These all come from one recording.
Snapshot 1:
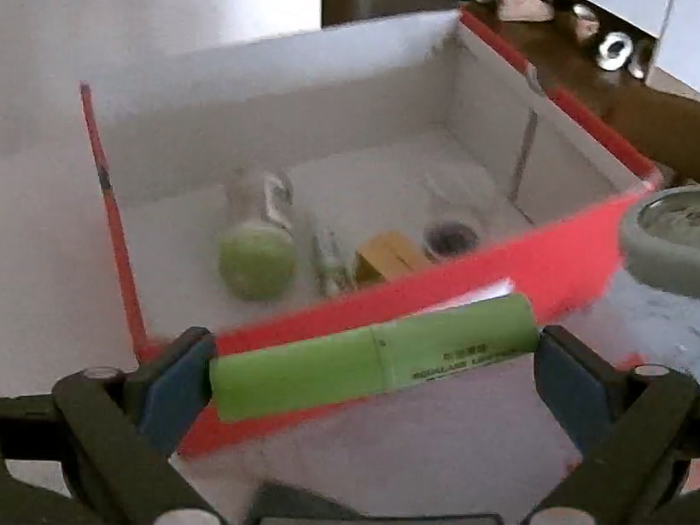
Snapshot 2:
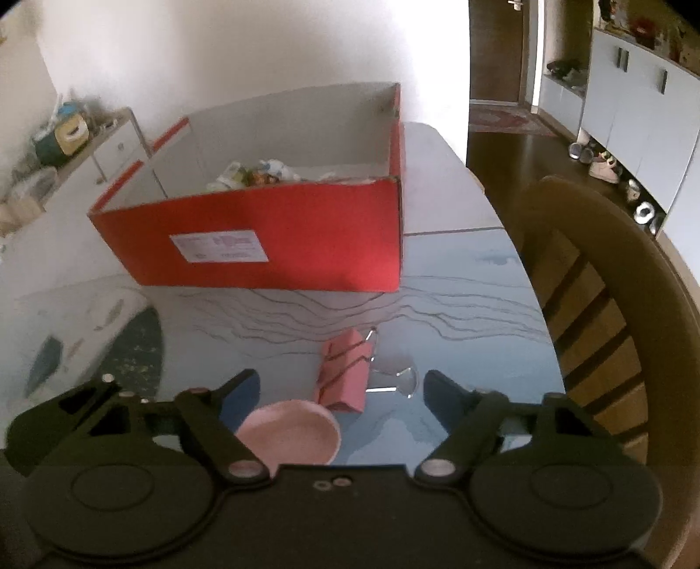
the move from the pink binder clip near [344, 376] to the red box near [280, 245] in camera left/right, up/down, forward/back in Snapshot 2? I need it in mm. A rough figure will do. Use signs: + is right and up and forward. -43, 82, 29
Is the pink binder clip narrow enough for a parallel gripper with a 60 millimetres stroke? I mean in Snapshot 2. Yes
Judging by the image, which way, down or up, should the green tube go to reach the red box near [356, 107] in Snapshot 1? up
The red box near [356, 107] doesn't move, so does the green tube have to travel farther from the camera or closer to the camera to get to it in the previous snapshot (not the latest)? farther
